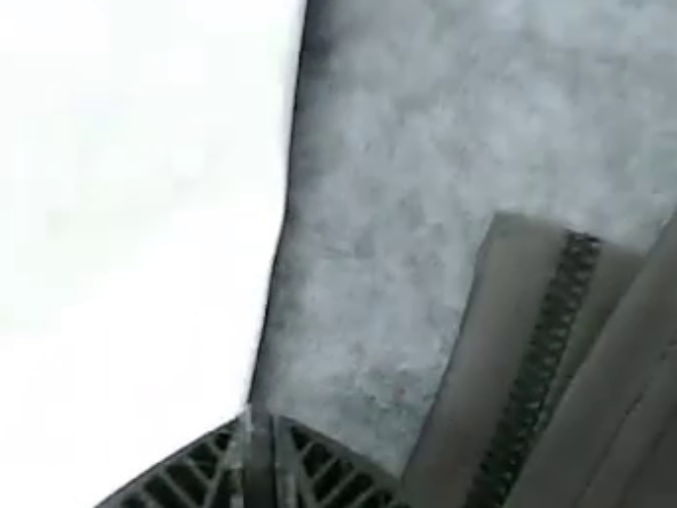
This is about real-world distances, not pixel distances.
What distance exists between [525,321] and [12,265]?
8.4 cm

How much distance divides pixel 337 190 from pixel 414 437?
0.143ft

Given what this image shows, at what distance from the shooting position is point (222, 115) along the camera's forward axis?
150 mm

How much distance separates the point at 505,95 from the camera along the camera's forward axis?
15.8cm

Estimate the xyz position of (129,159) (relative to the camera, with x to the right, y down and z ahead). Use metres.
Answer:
(-0.034, -0.016, 0.148)

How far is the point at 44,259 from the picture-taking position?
14.5cm

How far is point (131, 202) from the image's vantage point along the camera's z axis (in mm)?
147

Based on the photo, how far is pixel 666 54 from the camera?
160mm

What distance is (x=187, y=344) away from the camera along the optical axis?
0.14 m

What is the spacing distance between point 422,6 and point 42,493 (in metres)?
0.10

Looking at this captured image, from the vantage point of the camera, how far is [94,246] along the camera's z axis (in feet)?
0.48

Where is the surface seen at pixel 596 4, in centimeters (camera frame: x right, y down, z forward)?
(4.5, -4.3, 16.1)

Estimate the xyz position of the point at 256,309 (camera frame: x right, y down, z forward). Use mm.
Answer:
(-13, 9, 147)

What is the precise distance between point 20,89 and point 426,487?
0.302ft

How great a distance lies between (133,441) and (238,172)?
1.84 inches

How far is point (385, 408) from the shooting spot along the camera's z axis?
149mm

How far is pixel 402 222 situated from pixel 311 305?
2.1cm

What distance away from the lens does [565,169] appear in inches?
6.19
